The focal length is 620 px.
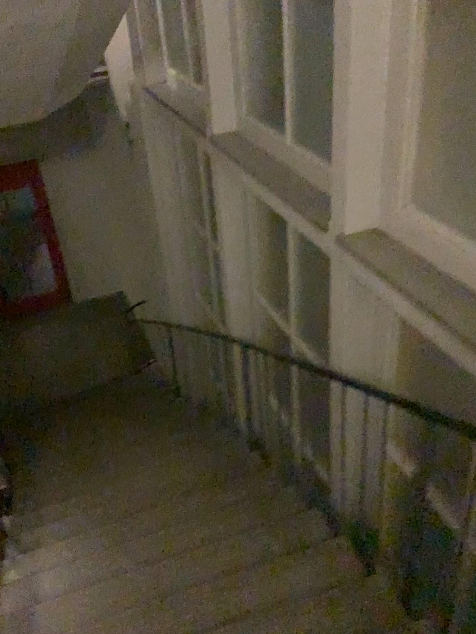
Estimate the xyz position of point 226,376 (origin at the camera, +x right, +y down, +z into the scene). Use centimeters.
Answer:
(-9, 46, 479)

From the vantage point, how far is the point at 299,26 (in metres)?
2.77

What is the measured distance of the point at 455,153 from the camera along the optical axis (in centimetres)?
211

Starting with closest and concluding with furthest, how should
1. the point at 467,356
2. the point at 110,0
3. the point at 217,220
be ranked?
1. the point at 467,356
2. the point at 110,0
3. the point at 217,220

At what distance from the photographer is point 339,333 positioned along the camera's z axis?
9.85 ft

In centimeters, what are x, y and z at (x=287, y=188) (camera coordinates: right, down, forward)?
(26, -68, 324)

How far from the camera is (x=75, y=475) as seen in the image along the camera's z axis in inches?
179

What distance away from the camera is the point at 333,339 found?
9.97 feet

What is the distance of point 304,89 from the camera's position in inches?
114

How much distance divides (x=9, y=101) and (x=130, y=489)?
2.93m

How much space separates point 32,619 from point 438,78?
2.67m

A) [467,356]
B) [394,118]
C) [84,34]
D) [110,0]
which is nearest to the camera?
[467,356]

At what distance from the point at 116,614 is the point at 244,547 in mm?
660

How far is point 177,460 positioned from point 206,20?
115 inches

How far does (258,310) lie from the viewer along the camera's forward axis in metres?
4.42

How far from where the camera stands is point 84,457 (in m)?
4.90

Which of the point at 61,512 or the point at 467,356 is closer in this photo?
the point at 467,356

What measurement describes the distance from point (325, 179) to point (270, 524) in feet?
5.74

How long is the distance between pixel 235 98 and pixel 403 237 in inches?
71.4

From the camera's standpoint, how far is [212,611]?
2.48 metres

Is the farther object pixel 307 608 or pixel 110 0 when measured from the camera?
pixel 110 0

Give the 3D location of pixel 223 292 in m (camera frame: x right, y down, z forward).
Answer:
(-0.11, -0.18, 4.62)

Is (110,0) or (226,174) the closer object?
(110,0)
